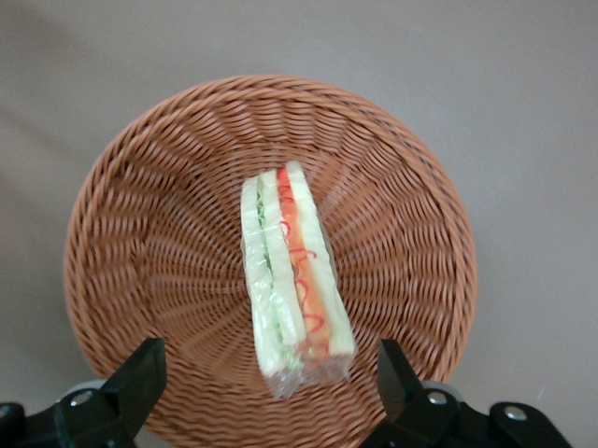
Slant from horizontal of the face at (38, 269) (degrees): 0°
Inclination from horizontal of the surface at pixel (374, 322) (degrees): 1°
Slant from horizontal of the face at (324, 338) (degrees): 37°
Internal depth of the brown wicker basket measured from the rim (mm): 40 mm
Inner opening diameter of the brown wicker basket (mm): 265 mm
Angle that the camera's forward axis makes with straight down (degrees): 10°
